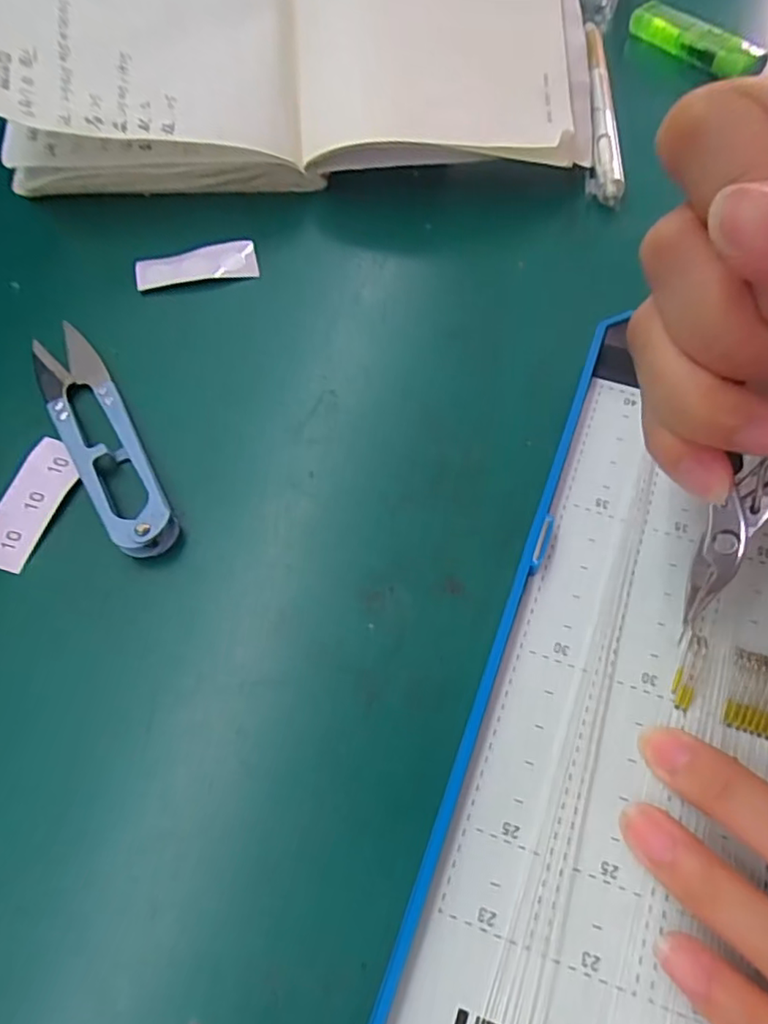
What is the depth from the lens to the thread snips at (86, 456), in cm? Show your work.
Edge pixels: (63, 321), (174, 545)
Actual size across the line of sight ~ 8.3 cm
Size in pixels = sqrt((174 - 63)**2 + (545 - 321)**2) = 250 px
Focal length ~ 580 px
Depth = focal length * actual size / size in pixels = 580 * 8.3 / 250 = 19.3 cm
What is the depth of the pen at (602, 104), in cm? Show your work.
Edge pixels: (601, 31), (603, 205)
Actual size across the line of sight ~ 8.1 cm
Size in pixels = sqrt((603 - 601)**2 + (205 - 31)**2) = 174 px
Depth = focal length * actual size / size in pixels = 580 * 8.1 / 174 = 27.0 cm
